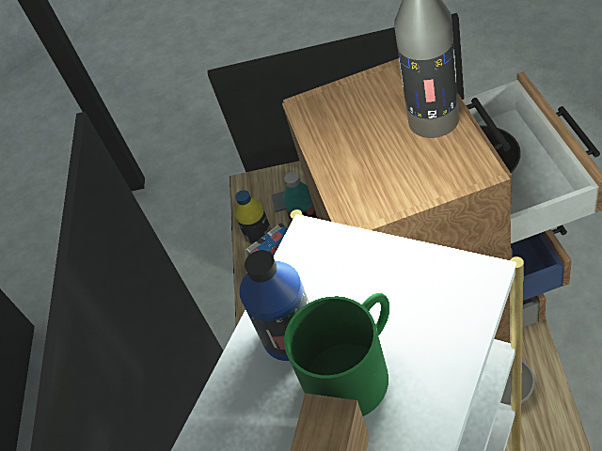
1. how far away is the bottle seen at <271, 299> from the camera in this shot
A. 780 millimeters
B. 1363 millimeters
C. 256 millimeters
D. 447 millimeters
A
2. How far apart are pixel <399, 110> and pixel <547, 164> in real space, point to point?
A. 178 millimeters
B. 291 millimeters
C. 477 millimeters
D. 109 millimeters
B
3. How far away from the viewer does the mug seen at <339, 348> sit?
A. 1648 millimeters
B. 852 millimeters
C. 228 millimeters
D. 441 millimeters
B
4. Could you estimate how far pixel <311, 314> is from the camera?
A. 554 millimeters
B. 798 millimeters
B
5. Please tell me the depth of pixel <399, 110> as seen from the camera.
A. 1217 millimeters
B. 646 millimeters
A
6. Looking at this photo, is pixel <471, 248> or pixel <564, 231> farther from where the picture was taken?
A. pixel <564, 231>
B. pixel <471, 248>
A
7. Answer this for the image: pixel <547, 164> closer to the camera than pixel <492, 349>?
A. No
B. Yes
A
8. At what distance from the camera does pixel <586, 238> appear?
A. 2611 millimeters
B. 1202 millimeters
A
